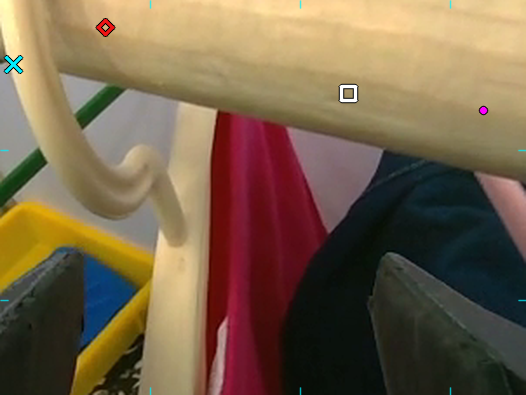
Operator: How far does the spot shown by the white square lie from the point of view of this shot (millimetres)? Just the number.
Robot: 87
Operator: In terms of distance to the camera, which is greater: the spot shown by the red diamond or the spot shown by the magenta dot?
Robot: spot shown by the red diamond
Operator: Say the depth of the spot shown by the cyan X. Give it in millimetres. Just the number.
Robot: 95
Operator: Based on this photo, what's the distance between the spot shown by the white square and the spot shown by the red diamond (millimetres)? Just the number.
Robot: 39
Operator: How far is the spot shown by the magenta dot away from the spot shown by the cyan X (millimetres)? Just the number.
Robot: 64
